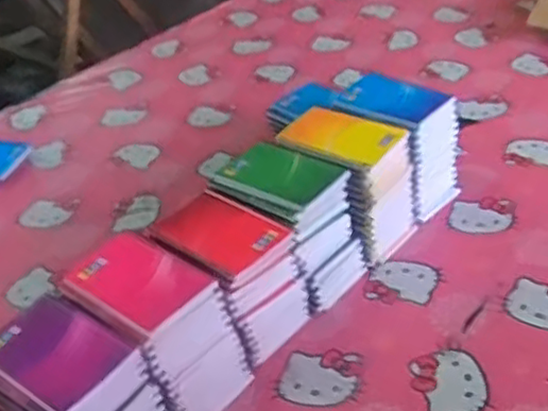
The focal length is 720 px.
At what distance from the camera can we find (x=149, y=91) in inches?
53.89

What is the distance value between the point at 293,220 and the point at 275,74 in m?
0.675

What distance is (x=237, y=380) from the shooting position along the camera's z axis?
0.739 metres

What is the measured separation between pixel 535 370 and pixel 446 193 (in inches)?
12.19

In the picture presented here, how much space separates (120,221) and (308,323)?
0.356 meters

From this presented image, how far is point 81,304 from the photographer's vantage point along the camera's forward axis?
2.248 ft

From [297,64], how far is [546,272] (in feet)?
2.405

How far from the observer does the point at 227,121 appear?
1281mm

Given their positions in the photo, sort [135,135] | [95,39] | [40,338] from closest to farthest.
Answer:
1. [40,338]
2. [135,135]
3. [95,39]

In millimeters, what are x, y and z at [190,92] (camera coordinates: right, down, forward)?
(-155, -210, 1348)

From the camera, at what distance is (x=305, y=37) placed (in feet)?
4.948

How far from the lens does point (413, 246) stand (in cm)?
88.8

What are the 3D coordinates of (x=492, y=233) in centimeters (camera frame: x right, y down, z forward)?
(27.7, 3.5, 89.6)

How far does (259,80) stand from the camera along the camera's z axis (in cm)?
136.0

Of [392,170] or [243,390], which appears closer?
[243,390]

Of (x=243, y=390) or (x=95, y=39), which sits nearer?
(x=243, y=390)

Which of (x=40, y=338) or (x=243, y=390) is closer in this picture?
(x=40, y=338)

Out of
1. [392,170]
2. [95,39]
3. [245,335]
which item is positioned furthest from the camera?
[95,39]

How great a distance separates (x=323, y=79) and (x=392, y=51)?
0.149 m

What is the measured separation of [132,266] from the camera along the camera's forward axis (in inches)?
27.57

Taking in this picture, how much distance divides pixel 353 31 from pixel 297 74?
0.165 meters

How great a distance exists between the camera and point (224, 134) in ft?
4.115

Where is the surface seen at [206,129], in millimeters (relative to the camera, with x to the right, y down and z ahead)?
(-118, -134, 1269)
